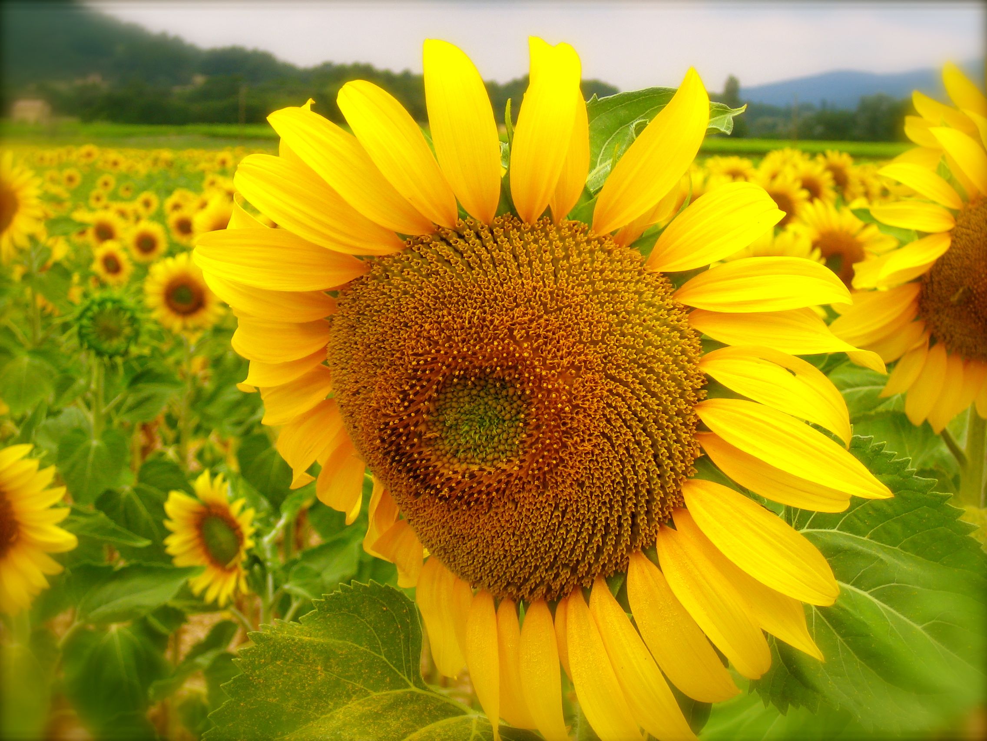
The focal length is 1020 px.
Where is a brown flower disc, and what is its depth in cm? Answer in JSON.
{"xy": [520, 399], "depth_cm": 39.2}
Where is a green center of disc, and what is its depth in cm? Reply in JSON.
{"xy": [478, 421], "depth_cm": 39.7}
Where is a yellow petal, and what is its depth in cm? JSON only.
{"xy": [789, 445], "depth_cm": 36.8}
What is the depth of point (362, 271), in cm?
41.8
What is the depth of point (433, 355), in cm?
39.4
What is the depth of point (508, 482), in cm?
39.5
